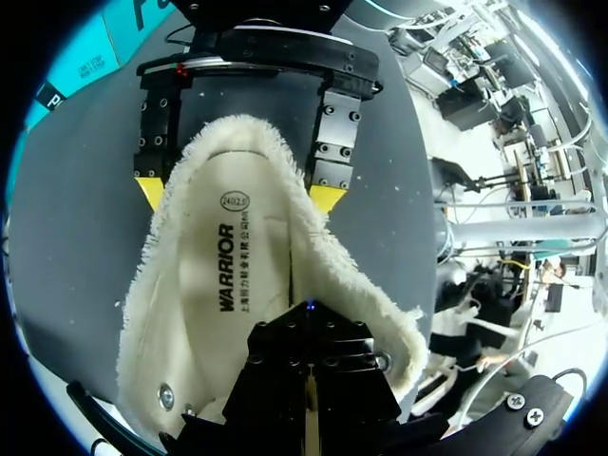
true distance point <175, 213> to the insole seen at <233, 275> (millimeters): 46
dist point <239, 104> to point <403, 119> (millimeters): 192
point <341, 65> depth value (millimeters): 66
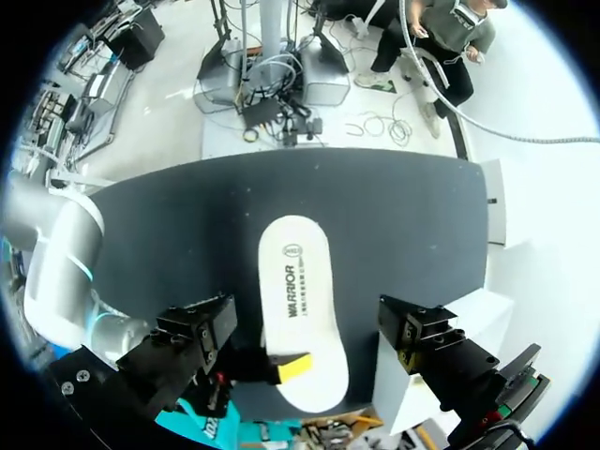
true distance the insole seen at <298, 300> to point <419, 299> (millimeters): 343
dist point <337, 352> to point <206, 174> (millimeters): 339
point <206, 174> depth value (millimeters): 314
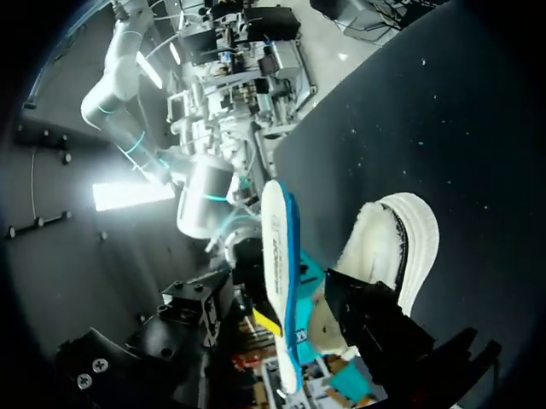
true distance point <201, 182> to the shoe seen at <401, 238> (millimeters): 335
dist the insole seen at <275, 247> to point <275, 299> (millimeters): 53
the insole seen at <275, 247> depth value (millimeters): 132
